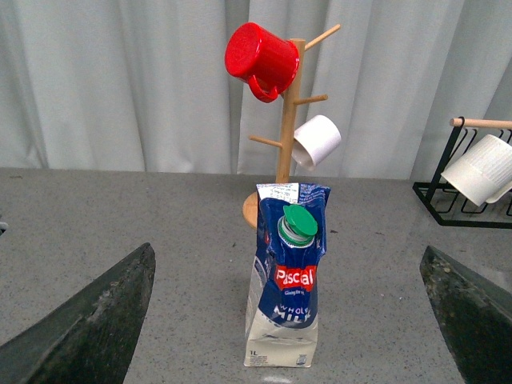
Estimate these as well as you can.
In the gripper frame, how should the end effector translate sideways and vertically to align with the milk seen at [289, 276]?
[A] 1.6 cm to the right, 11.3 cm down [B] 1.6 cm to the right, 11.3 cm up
A
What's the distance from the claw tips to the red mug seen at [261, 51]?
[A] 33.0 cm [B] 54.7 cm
A
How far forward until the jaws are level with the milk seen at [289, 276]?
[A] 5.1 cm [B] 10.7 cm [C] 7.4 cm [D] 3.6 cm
B
